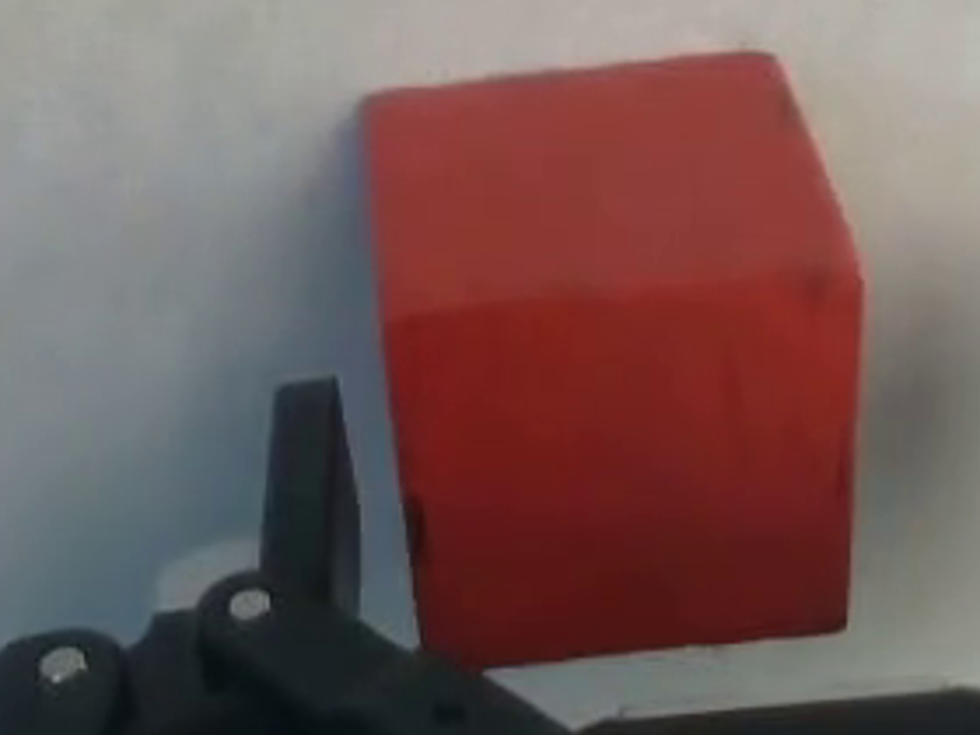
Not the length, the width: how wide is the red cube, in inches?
1.9

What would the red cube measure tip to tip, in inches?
2.6

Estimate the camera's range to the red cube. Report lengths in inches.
8.3

